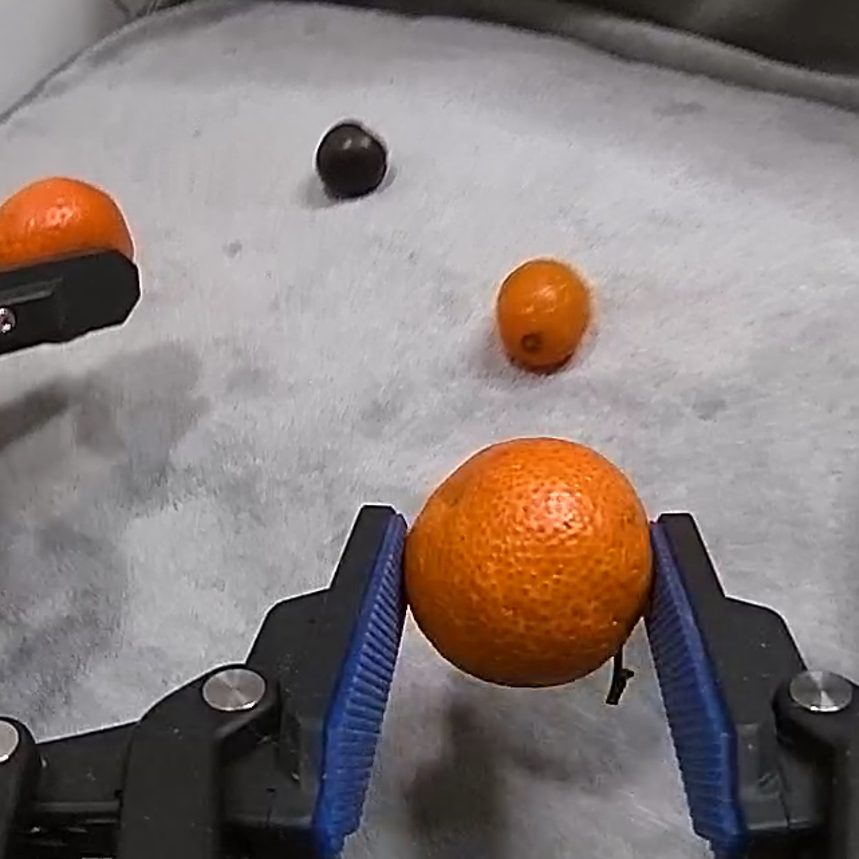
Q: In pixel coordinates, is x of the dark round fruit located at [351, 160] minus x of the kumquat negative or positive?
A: negative
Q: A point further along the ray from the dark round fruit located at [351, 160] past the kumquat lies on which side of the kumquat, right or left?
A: right
